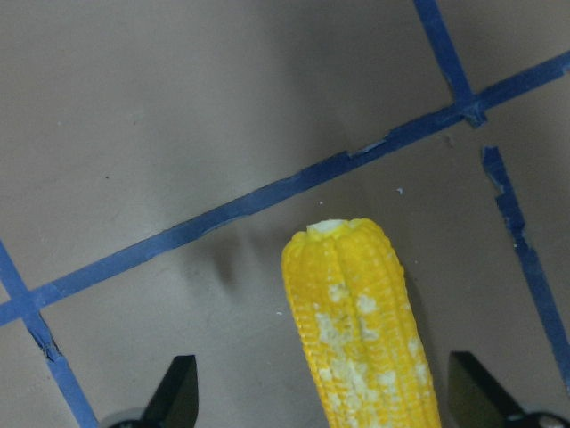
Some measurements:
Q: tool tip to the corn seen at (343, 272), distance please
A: 37 mm
